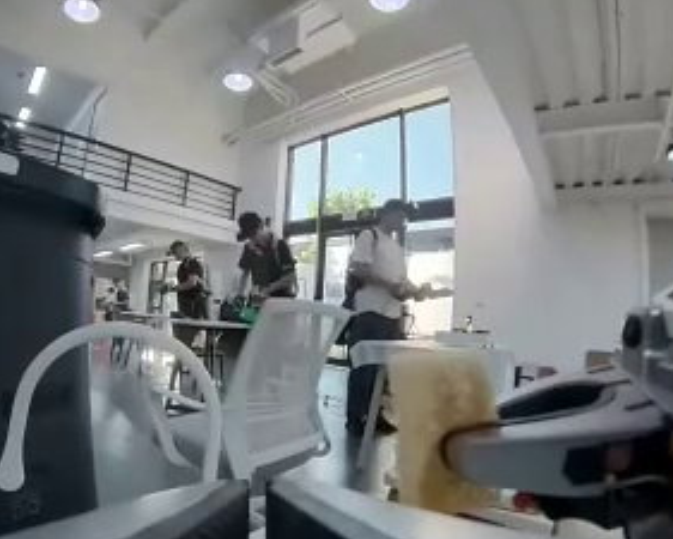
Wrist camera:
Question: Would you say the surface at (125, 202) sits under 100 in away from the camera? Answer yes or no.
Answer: No.

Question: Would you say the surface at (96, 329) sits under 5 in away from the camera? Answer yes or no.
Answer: No.

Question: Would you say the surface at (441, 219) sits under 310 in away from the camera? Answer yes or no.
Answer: Yes.

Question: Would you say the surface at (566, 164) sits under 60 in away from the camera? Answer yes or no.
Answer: No.

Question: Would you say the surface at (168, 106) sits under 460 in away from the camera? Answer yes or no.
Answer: Yes.

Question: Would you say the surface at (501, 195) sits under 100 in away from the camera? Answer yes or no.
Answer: No.

